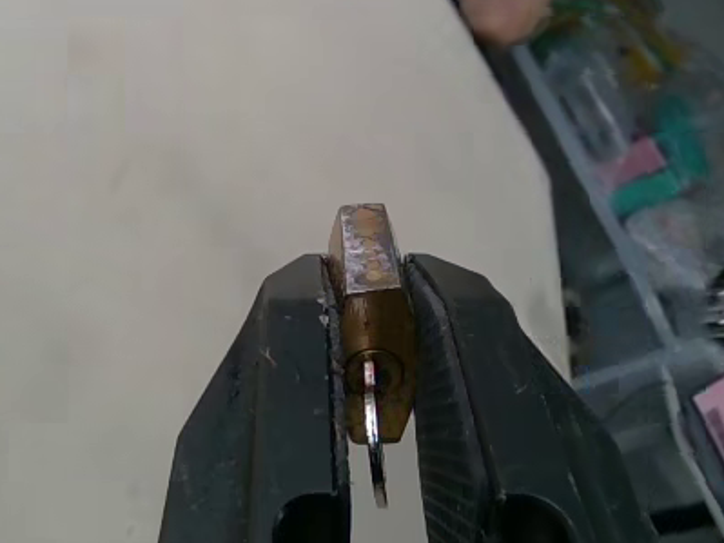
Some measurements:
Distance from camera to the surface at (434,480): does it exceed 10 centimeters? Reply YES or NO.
NO
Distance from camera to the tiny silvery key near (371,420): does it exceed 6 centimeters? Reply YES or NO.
YES
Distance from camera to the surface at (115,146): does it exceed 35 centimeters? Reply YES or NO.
NO
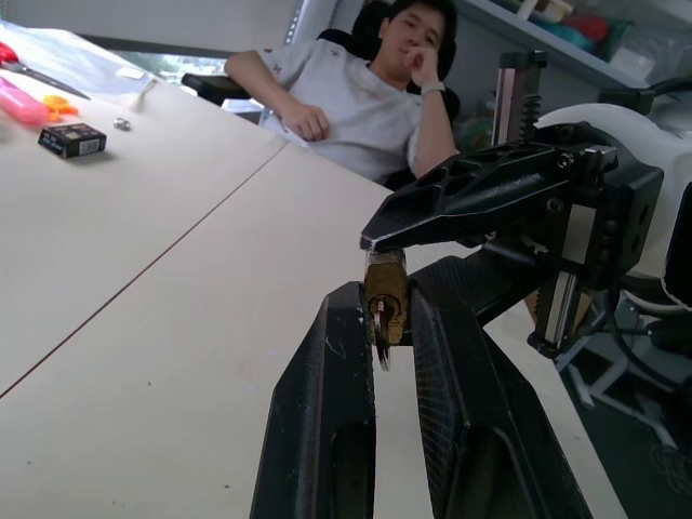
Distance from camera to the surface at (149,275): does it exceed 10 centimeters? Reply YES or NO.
YES
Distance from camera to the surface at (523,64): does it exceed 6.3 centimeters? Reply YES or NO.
YES
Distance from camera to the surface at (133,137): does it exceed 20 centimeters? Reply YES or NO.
YES
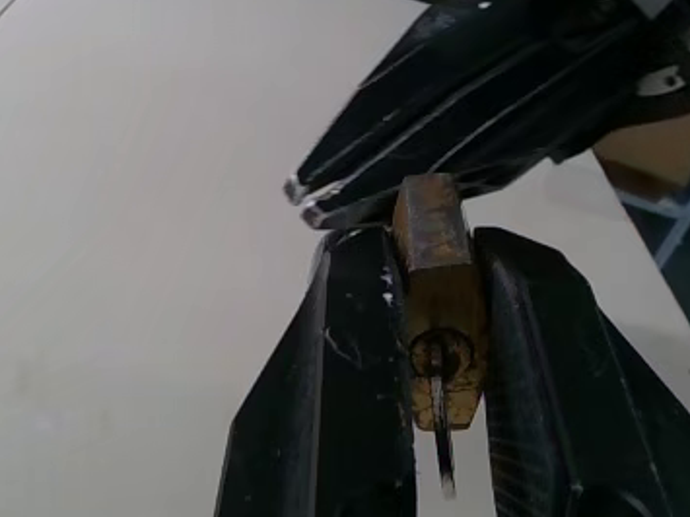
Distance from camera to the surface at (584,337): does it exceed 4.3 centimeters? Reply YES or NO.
YES
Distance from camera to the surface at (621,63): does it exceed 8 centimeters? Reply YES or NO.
YES
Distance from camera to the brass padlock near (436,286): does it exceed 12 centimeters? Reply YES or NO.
NO
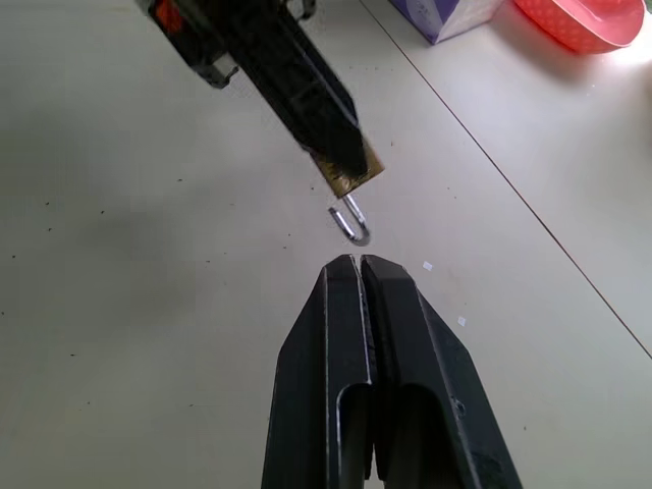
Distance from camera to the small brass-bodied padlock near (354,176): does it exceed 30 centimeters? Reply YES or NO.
NO
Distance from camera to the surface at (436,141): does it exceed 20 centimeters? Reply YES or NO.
YES
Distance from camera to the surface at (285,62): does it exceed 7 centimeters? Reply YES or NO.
YES
